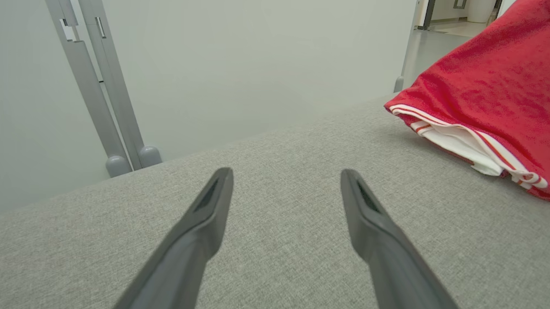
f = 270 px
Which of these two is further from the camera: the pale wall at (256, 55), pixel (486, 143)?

the pale wall at (256, 55)

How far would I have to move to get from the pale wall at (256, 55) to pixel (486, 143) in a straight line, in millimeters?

roughly 545 mm

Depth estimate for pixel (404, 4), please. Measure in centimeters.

roughly 94 cm

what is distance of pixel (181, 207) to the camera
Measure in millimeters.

roughly 236 mm

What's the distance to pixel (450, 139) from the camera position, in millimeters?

roughly 282 mm

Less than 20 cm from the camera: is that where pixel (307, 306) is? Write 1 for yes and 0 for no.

1

